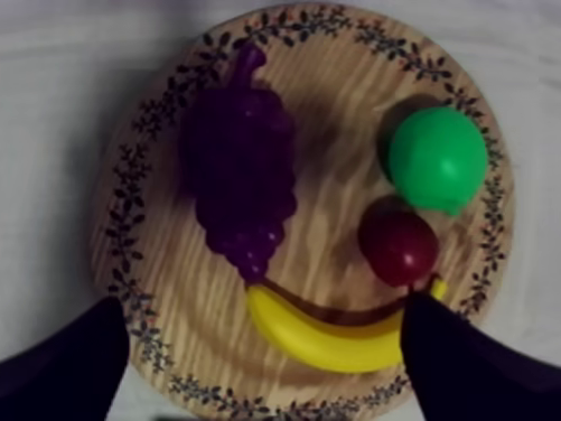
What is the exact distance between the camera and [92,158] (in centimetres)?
23.8

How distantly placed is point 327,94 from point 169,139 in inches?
3.91

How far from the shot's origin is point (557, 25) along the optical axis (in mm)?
296

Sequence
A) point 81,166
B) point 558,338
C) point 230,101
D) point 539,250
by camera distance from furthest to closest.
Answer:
point 558,338
point 539,250
point 81,166
point 230,101

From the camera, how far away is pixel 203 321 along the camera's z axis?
26.9 centimetres

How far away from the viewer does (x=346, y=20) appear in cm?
25.1

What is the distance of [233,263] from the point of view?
0.245 metres

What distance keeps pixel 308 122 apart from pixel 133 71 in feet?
0.360

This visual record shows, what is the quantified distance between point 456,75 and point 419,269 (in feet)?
0.449

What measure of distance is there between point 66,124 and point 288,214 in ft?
0.459

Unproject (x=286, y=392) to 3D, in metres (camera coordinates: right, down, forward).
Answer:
(0.004, 0.130, 0.293)

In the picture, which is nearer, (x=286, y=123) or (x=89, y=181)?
(x=286, y=123)

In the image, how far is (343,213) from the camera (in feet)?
0.925

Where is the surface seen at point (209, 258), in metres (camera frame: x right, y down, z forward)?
(-0.043, 0.029, 0.263)

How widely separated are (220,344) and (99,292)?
85 mm

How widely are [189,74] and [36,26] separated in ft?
0.334

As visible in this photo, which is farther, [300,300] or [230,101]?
[300,300]

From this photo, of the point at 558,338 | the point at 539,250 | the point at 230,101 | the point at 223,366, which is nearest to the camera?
the point at 230,101

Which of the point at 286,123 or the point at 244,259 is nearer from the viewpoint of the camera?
the point at 286,123

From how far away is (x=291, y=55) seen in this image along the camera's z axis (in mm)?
249

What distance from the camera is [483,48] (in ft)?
0.937

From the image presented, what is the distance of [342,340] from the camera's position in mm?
265

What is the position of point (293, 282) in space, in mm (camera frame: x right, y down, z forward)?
(9, 47, 283)
